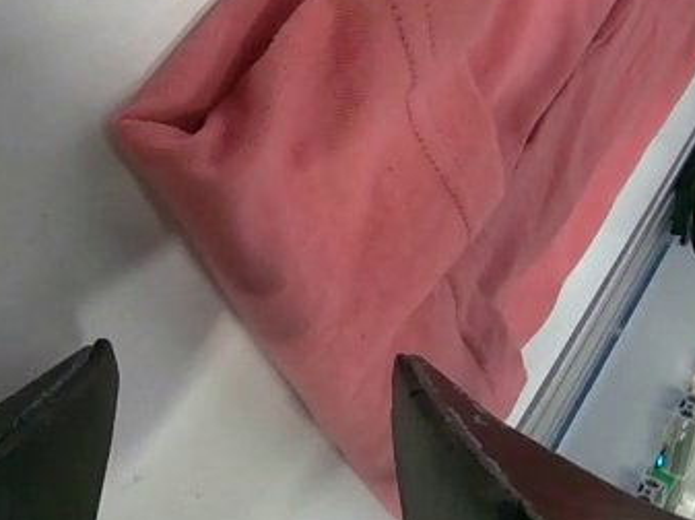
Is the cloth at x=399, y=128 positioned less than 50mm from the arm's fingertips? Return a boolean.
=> False
